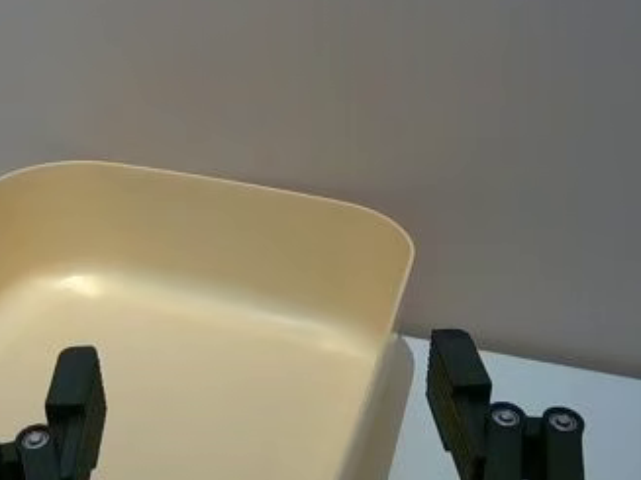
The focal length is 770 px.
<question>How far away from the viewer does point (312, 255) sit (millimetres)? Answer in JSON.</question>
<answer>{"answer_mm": 442}</answer>
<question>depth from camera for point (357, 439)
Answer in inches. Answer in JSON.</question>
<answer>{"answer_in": 11}</answer>
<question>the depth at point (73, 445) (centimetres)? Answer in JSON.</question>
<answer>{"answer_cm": 15}</answer>
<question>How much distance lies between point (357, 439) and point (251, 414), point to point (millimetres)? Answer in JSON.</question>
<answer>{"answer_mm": 116}</answer>
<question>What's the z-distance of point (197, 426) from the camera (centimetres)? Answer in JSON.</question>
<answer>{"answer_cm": 38}</answer>
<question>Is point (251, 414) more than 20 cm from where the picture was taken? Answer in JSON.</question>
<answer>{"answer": true}</answer>
